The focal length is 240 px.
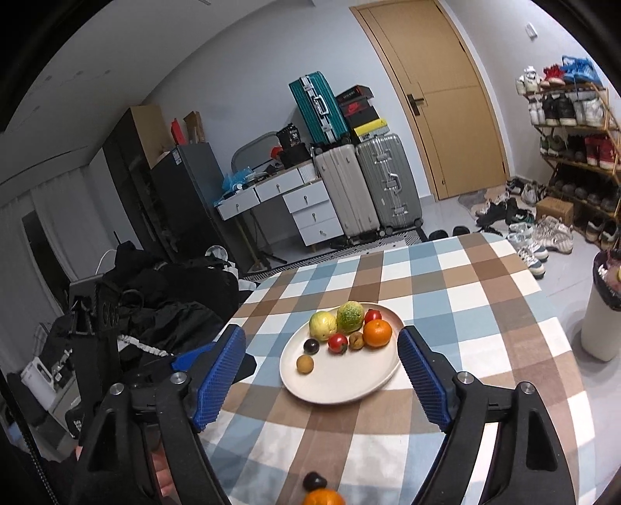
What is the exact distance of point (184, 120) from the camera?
6.930 ft

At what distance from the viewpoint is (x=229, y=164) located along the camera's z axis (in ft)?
7.646

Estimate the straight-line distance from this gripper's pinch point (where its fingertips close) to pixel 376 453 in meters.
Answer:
0.198

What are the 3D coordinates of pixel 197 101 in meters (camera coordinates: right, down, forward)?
(-1.449, -1.960, 1.989)

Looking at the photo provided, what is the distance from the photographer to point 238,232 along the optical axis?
7.841 feet

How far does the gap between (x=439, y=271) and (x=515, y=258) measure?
0.588ft

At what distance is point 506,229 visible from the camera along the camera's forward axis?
1208 mm

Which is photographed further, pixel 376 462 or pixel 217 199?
pixel 217 199

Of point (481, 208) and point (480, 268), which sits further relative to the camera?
point (481, 208)

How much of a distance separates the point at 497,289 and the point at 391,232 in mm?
1646

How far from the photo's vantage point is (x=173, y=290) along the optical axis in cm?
79.6

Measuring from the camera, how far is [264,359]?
1.412ft

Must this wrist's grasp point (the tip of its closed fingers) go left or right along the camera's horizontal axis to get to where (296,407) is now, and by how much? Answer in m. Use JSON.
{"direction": "left", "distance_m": 0.038}

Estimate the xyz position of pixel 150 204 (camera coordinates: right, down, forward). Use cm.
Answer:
(-210.2, -78.8, 228.7)

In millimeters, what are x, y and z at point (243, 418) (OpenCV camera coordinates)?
(-125, 239, 312)

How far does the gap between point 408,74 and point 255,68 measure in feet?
5.015

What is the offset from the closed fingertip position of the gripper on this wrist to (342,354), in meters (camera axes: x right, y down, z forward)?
(0.033, 0.101, 0.240)

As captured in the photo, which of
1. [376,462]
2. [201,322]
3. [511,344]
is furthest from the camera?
[201,322]

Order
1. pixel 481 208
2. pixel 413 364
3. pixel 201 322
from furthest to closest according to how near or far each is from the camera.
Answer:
pixel 481 208 > pixel 201 322 > pixel 413 364

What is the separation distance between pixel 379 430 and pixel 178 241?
2734mm

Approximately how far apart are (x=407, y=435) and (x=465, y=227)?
161.6 cm

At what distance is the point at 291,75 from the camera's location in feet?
5.783

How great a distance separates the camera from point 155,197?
7.395 ft

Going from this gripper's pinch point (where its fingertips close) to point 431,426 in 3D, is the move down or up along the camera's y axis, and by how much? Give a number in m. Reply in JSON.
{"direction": "down", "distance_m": 0.144}

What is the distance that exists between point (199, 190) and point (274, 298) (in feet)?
6.227

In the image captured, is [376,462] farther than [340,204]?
No

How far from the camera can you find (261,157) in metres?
2.183
